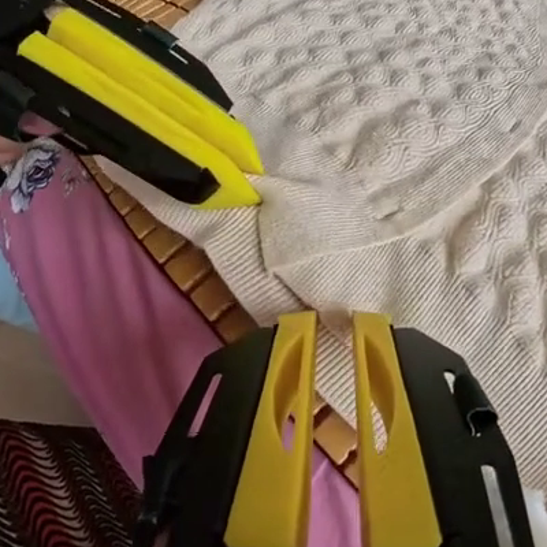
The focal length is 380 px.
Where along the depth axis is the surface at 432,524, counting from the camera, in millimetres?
Approx. 53 millimetres.

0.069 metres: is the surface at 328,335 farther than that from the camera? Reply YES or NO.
YES.

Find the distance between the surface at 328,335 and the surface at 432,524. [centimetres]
Approx. 11.9 centimetres.

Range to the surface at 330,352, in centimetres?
Approx. 16.7 centimetres.

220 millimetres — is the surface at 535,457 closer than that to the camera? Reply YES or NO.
YES.

